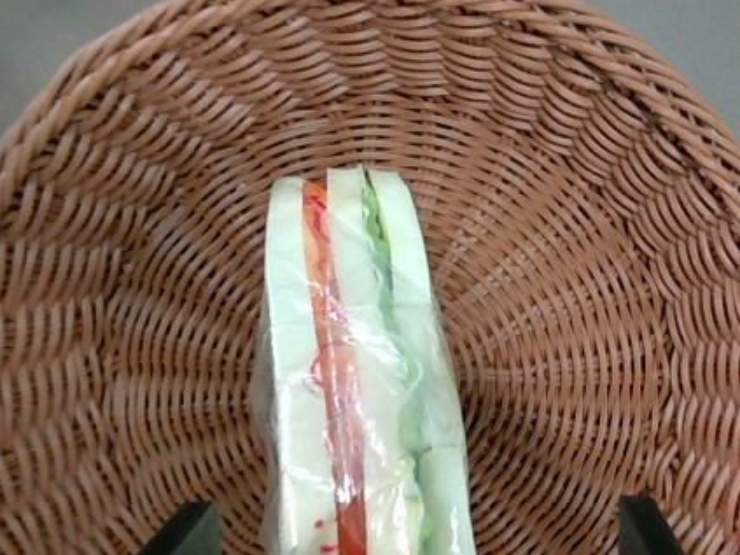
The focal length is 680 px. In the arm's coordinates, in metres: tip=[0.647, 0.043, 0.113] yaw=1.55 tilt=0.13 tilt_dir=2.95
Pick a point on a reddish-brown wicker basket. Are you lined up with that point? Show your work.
Reddish-brown wicker basket: at (621, 293)
Where the gripper would land: (415, 473)
Gap right in the picture ≈ 0.076 m
Gap up in the picture ≈ 0.035 m
Picture right, in the arm's axes = (cos(yaw), sin(yaw)) = (cos(1.55), sin(1.55)) = (0.021, 1.000)
Picture up, in the arm's axes = (-sin(yaw), cos(yaw)) = (-1.000, 0.021)
Move = gap right × picture right + gap up × picture up = 0.076 × (0.021, 1.000) + 0.035 × (-1.000, 0.021) = (-0.033, 0.077) m
New position = tip + move = (0.647, 0.043) + (-0.033, 0.077) = (0.614, 0.120) m
Distance to move = √((-0.033)² + 0.077²) = 0.084 m
Lined up (within 0.02 m)? 0.084 ≥ 0.02, so no
